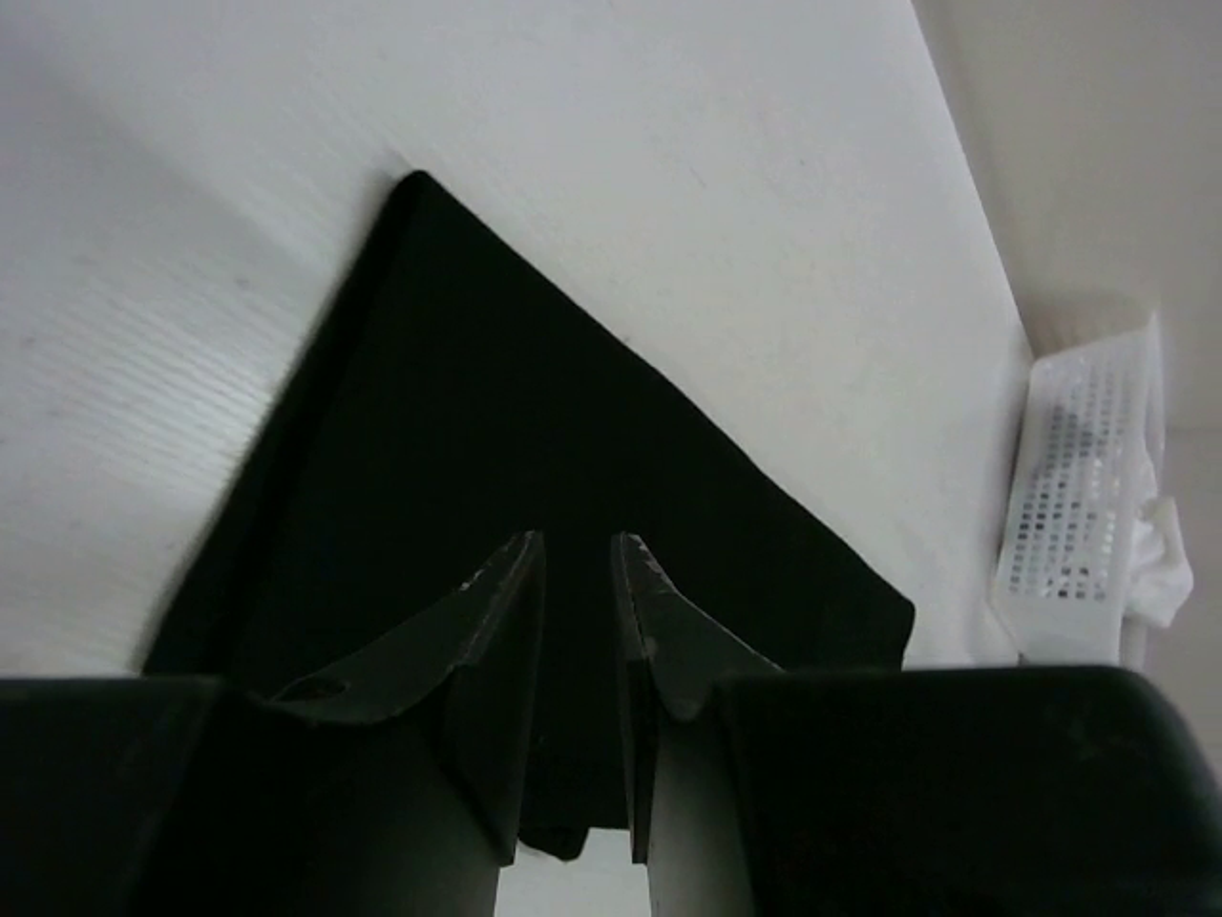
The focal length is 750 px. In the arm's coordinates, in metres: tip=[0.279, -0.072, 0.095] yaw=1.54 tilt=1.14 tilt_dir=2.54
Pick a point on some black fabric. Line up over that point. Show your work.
Black fabric: pixel (461, 411)
Where the gripper would land: (352, 528)
Offset right in the picture ≈ 0.036 m
Offset up in the picture ≈ 0.033 m
Picture right, in the arm's axes = (cos(yaw), sin(yaw)) = (cos(1.54), sin(1.54)) = (0.031, 1.000)
Picture up, in the arm's axes = (-sin(yaw), cos(yaw)) = (-1.000, 0.031)
Move = offset right × picture right + offset up × picture up = 0.036 × (0.031, 1.000) + 0.033 × (-1.000, 0.031) = (-0.032, 0.037) m
Goal = tip + move = (0.279, -0.072) + (-0.032, 0.037) = (0.247, -0.035) m
Distance to move = √((-0.032)² + 0.037²) = 0.049 m
Lined up before moving (within 0.02 m)? 0.049 ≥ 0.02, so no
